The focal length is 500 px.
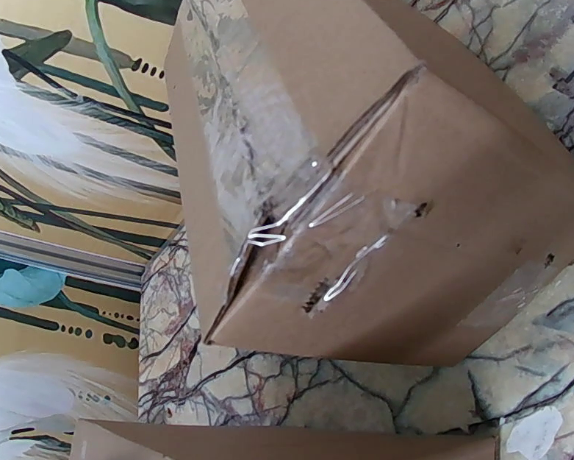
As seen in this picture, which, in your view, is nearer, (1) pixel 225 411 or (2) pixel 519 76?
(2) pixel 519 76

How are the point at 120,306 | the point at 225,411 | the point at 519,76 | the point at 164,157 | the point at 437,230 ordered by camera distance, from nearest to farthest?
the point at 437,230
the point at 519,76
the point at 225,411
the point at 164,157
the point at 120,306

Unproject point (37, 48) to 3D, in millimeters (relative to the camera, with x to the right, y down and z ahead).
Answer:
(-256, -189, 440)

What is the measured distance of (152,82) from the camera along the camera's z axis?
506 millimetres

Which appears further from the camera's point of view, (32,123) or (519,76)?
(32,123)

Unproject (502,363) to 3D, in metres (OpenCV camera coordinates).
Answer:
(0.121, 0.074, 0.246)

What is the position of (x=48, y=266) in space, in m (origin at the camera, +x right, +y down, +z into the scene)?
(-0.406, 0.066, 0.774)

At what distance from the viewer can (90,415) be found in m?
0.705

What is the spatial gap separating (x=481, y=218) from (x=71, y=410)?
0.723 metres

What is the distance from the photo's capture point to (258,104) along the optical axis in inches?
6.96

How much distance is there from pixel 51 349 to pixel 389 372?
0.611 metres

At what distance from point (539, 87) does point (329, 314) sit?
0.194 metres

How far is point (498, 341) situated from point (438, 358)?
37 mm

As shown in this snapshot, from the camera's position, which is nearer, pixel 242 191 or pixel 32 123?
pixel 242 191

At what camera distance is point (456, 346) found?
24.8cm

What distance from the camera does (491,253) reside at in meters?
0.189

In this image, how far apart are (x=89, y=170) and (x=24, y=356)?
0.330 meters

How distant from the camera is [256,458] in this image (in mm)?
193

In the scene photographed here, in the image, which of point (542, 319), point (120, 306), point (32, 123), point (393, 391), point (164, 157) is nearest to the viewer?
point (542, 319)

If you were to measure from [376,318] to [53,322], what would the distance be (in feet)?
2.293

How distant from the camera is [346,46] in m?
0.145

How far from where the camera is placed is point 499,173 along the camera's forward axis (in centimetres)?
15.3

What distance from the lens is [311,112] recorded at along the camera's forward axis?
15.0cm
